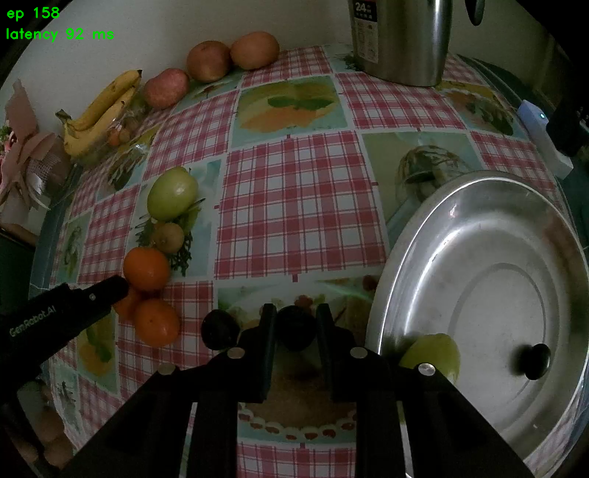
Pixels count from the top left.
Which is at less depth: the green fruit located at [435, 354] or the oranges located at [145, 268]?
The green fruit.
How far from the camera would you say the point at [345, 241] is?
0.149 metres.
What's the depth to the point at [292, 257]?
0.153 metres.
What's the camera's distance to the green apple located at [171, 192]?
0.160 metres.
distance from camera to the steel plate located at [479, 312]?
0.112 metres.
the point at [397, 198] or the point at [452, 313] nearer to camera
The point at [452, 313].
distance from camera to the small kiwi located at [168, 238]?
0.158 metres.
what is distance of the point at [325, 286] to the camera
0.142 metres.
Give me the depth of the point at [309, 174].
0.170 metres.
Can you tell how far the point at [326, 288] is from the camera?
0.142 metres.
